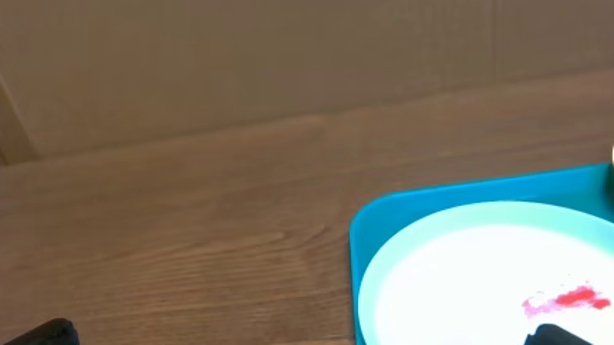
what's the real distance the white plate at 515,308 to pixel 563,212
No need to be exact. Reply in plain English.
The white plate at 515,308 and pixel 563,212 are 8 cm apart.
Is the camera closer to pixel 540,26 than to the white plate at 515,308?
no
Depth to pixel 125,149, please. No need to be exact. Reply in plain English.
Measured from the camera, pixel 125,149 is 65 cm away.
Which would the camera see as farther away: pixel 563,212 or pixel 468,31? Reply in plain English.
Of pixel 563,212 and pixel 468,31, the more distant from the viewpoint is pixel 468,31.
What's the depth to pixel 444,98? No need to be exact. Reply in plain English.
In camera coordinates, pixel 444,98 has a depth of 58 cm.
